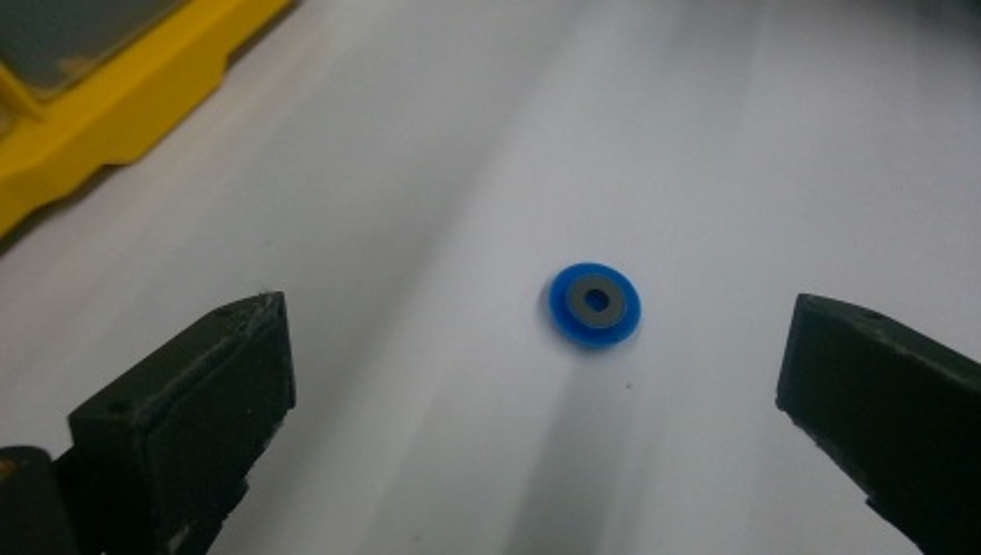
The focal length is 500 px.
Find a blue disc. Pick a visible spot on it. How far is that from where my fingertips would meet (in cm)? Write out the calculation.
Where the fingertips would meet: at (533, 311), depth ~ 11.4 cm
Blue disc: at (593, 301), depth ~ 16.0 cm
Forward = object depth - fingertip depth = 16.0 - 11.4 = 4.6 cm
Right of the fingertips ~ 2.3 cm
Down from the fingertips ~ 0.0 cm
Straight-line distance = sqrt(forward**2 + right**2 + down**2) = sqrt(4.6**2 + 2.3**2 + 0.0**2) = 5.1 cm
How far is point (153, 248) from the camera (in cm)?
16.7
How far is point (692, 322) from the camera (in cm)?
16.5
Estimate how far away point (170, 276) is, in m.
0.16
